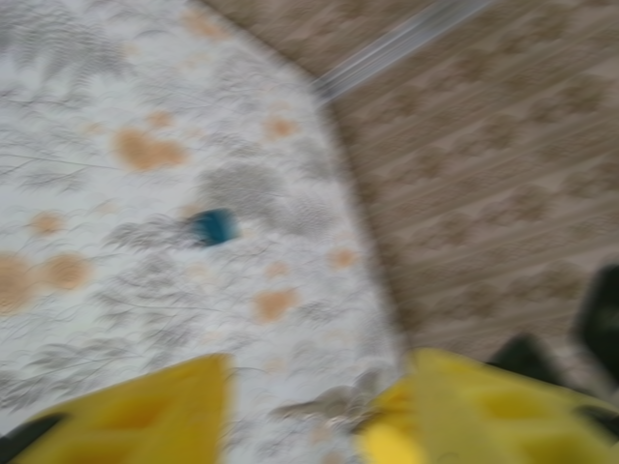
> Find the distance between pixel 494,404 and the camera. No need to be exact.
7 cm
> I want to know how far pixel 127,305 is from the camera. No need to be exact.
30 cm
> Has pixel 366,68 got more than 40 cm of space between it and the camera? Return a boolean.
True
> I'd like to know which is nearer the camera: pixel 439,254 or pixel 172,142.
Pixel 172,142
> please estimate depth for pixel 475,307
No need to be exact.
70 cm
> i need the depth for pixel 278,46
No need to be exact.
71 cm
